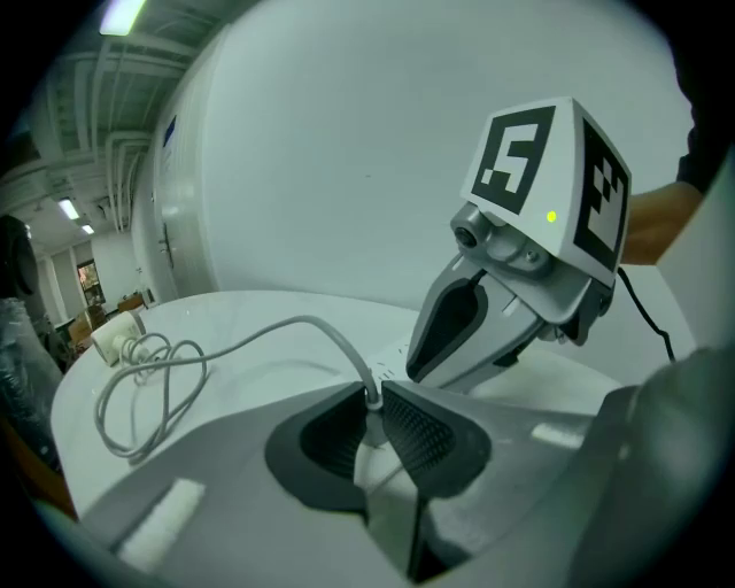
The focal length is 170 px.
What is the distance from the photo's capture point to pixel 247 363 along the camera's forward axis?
195 mm

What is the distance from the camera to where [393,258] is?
1.085 ft

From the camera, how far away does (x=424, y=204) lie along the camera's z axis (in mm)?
276

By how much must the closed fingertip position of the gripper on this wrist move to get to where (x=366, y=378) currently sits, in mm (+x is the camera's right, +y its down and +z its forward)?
(-10, 1, -4)

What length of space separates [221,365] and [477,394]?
318 mm

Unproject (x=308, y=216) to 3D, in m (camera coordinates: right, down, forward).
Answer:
(-0.136, -0.175, 0.356)

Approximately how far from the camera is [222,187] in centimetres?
41.3

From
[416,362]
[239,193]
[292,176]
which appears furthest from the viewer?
[239,193]

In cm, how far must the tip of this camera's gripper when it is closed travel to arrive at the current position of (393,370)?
5.1

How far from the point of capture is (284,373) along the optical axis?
18.5 centimetres

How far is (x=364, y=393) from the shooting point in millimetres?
102

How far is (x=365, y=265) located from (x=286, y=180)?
0.912 feet

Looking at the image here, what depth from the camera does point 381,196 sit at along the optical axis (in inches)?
11.58

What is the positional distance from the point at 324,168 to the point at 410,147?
17.4cm

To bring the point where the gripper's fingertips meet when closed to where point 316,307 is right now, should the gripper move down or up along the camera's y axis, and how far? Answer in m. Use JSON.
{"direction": "up", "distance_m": 0.028}

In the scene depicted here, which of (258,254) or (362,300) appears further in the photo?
(258,254)

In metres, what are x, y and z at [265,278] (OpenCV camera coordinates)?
(-0.309, -0.049, 0.472)

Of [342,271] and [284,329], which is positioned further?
[342,271]

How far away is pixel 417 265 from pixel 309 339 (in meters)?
0.229

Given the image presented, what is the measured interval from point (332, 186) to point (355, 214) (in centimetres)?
7.8

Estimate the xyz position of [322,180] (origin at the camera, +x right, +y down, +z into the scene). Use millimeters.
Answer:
(-98, -237, 316)

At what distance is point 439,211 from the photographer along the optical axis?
10.72 inches

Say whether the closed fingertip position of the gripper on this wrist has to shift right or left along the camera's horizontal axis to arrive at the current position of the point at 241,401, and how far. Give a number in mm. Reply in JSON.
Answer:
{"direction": "left", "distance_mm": 144}

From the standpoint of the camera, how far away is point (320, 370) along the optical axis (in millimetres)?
193

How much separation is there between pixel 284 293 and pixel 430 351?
1.293 feet

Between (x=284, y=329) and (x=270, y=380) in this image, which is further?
(x=284, y=329)

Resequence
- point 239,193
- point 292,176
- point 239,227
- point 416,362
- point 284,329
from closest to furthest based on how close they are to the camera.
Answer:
point 416,362 → point 284,329 → point 292,176 → point 239,193 → point 239,227
